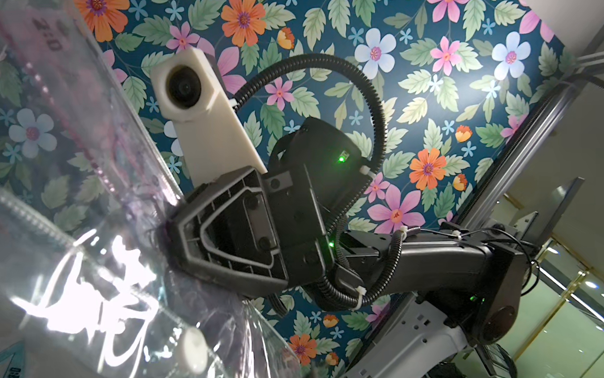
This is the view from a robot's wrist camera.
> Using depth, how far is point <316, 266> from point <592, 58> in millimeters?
Looks like 880 mm.
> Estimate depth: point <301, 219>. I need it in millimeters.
I'd say 169 mm.
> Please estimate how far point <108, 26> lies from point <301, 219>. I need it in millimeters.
Estimated: 614 mm.
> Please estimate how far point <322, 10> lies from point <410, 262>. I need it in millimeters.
Approximately 519 mm.
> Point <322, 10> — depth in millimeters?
The depth is 647 mm.
